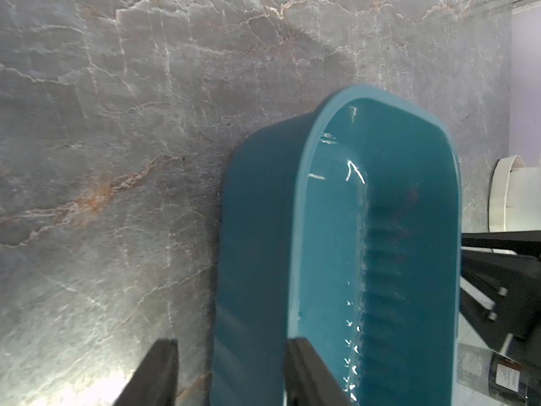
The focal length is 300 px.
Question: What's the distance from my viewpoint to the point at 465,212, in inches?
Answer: I'd say 17.2 in.

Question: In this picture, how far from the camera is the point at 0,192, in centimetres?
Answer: 9.4 cm or so.

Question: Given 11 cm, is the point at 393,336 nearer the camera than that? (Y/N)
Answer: N

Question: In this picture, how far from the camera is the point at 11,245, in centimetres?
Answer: The point at 11,245 sits about 9.8 cm away.

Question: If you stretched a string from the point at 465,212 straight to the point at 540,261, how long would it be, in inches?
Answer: Around 8.9 in.

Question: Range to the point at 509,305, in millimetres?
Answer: Close to 233 mm.

